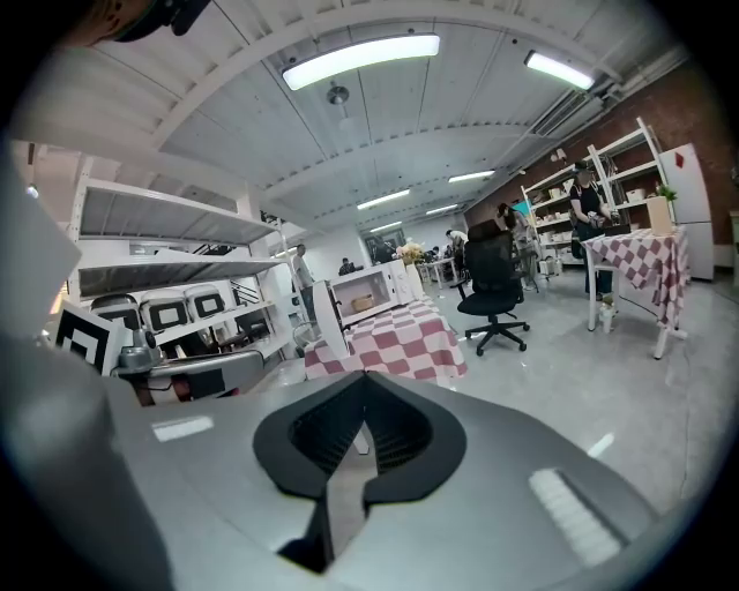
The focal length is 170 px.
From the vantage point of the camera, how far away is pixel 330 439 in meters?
0.069

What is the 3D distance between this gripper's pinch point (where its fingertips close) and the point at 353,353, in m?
0.616

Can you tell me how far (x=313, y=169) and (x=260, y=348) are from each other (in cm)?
265.3

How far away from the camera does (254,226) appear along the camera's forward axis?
1.632m

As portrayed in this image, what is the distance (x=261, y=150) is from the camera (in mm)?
1672

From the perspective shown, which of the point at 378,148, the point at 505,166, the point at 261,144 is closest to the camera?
the point at 261,144

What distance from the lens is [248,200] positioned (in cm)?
204.8

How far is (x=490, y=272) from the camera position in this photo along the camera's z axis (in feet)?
5.039

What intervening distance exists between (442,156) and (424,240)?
8.728 ft

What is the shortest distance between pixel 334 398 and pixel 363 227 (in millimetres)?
5544

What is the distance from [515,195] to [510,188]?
27.4 centimetres

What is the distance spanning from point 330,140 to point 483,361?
10.334 ft

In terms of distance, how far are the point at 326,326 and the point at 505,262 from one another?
171.5cm

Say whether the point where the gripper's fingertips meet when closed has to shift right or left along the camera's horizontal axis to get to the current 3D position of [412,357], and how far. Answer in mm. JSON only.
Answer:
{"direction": "right", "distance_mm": 178}

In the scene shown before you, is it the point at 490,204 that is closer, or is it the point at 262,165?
the point at 262,165

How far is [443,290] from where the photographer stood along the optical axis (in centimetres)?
429.0

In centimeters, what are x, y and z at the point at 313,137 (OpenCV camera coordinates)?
(-71.7, -196.9, 179.3)

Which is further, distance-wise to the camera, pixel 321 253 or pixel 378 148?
pixel 321 253

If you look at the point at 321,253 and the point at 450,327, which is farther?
the point at 321,253

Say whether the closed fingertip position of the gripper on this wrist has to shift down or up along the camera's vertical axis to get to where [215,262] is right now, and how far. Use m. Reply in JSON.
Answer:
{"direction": "up", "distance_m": 0.253}

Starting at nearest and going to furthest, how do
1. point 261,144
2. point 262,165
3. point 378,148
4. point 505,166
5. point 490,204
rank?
1. point 261,144
2. point 262,165
3. point 378,148
4. point 505,166
5. point 490,204

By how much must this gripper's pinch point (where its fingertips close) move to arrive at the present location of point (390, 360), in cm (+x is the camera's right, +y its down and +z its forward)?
(9.5, 23.1, 55.3)

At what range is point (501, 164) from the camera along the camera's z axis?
3.181 metres

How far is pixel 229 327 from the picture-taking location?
3.491m

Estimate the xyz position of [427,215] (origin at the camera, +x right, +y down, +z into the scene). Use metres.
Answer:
(1.890, -2.364, 5.179)

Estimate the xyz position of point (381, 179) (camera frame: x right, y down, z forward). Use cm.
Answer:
(28.5, -240.7, 345.8)

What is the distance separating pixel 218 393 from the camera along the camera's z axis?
106mm
